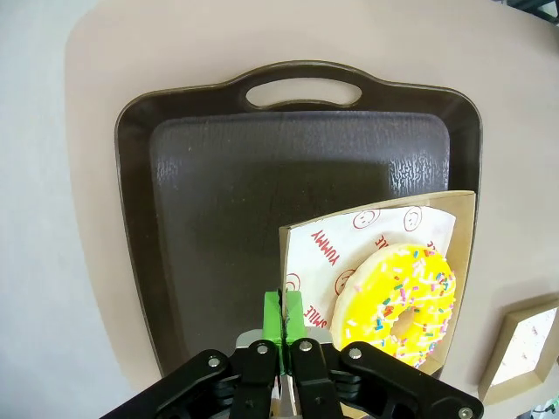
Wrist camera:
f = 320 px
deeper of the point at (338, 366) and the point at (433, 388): the point at (338, 366)
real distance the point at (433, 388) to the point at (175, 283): 0.238 m
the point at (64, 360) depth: 0.303 m
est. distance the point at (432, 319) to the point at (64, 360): 0.408 m
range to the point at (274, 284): 0.269 m
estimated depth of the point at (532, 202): 0.257 m
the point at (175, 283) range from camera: 0.268 m
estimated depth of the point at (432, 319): 0.173 m
